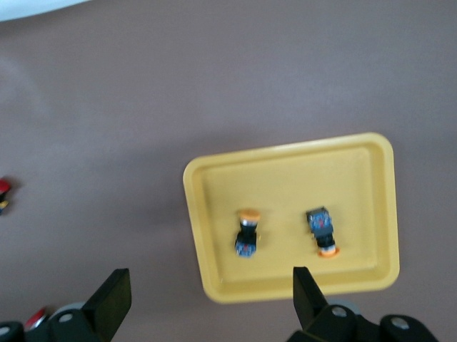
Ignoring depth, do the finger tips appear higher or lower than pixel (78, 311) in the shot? Higher.
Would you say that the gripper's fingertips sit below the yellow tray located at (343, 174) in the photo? Yes.
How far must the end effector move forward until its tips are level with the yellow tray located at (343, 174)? 11.7 in.
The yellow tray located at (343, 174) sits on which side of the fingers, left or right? Right.
